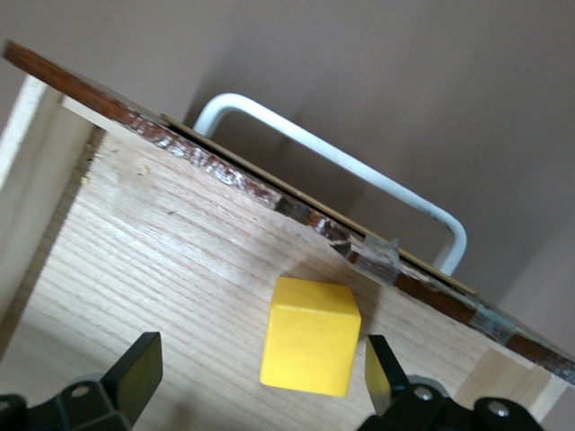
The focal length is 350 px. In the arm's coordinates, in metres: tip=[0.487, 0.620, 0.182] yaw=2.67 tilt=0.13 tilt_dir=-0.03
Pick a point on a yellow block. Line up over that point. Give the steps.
Yellow block: pixel (314, 322)
Spot straight below the gripper: (274, 320)
Gap right in the image ≈ 0.022 m
Gap up in the image ≈ -0.001 m
Image right, in the arm's axes = (cos(yaw), sin(yaw)) = (cos(2.67), sin(2.67)) = (-0.891, 0.454)
Image up, in the arm's axes = (-sin(yaw), cos(yaw)) = (-0.454, -0.891)
Move = gap right × image right + gap up × image up = 0.022 × (-0.891, 0.454) + (-0.001) × (-0.454, -0.891) = (-0.019, 0.011) m
Goal = tip + move = (0.487, 0.620) + (-0.019, 0.011) = (0.468, 0.631) m
Distance to move = √((-0.019)² + 0.011²) = 0.022 m
Lined up before the move (within 0.02 m)? 0.022 ≥ 0.02, so no
